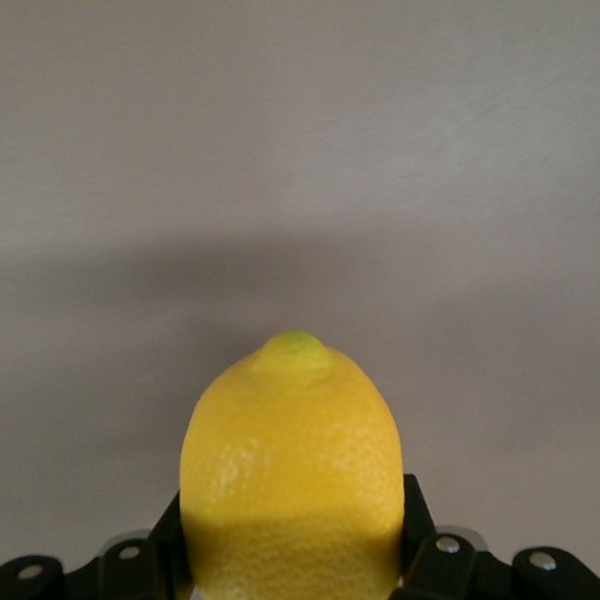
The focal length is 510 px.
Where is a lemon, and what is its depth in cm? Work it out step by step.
Position in the image: (292, 461)
Endpoints: (180, 477), (401, 477)
Apparent size = 401 − 180 = 221 px
True size ≈ 5.8 cm
Distance = focal length × true size / apparent size = 510 × 5.8 / 221 = 13.4 cm
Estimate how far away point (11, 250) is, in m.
0.240
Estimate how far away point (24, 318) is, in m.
0.247
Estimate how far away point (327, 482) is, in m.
0.122
